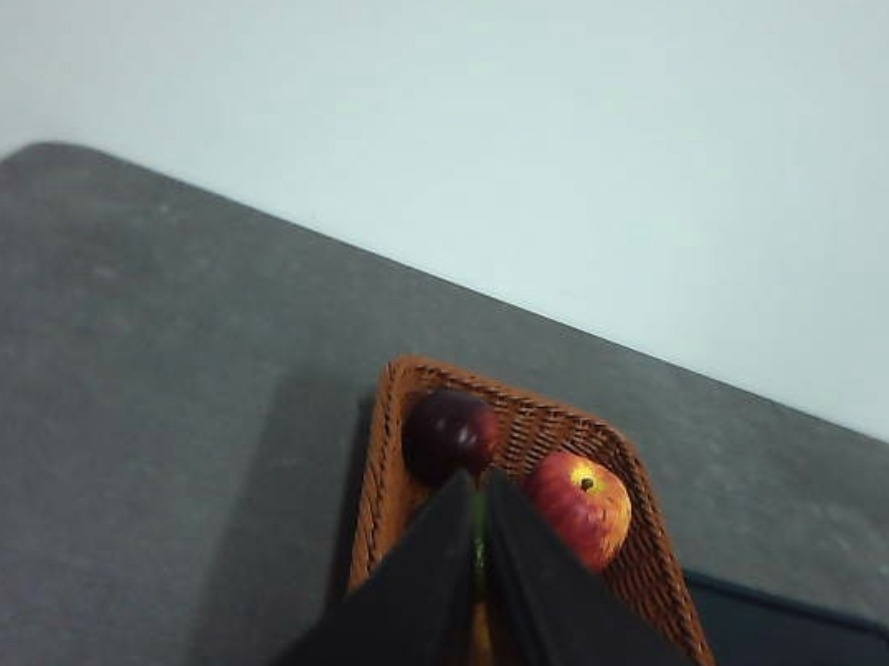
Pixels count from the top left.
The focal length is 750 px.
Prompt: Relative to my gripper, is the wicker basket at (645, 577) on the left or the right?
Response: Right

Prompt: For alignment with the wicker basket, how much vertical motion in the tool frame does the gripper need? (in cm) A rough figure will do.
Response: 23 centimetres down

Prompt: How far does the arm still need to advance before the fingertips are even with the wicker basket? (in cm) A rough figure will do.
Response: 26 centimetres

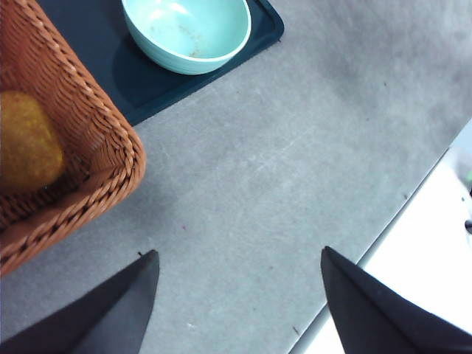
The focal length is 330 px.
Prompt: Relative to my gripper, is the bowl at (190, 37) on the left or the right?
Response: Left

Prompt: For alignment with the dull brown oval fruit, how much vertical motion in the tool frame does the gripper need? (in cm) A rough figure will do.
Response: 1 centimetre up

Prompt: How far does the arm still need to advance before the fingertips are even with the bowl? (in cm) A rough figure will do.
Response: 29 centimetres

